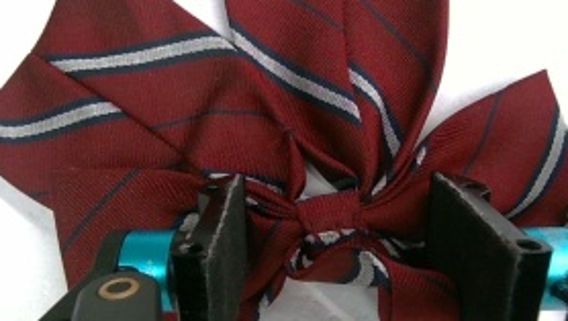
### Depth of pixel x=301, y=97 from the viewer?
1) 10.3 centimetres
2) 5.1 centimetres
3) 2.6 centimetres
1

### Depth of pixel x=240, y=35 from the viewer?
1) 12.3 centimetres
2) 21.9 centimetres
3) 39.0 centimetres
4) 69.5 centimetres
1

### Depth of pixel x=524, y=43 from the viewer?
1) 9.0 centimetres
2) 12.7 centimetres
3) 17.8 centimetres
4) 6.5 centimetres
2

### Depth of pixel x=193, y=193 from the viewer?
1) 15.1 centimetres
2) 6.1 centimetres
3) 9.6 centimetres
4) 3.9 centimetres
3

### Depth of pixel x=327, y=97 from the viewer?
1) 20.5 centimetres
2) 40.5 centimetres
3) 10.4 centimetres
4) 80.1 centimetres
3

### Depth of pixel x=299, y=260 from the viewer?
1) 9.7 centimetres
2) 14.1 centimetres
1

